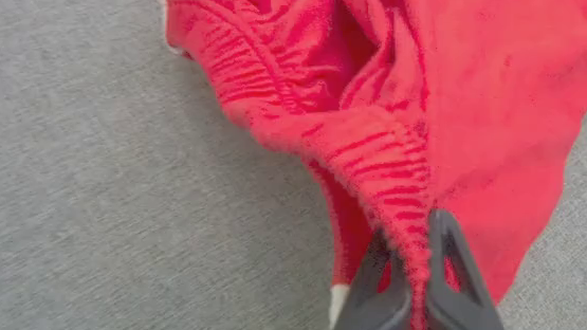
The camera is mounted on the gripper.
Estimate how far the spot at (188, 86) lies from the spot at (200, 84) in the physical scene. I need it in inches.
0.2
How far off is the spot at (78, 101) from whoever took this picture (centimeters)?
22.2
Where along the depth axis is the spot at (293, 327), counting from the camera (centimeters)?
19.3
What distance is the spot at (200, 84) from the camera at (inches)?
9.0
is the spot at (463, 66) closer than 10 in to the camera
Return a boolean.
True
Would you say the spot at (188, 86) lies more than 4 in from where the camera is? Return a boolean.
True
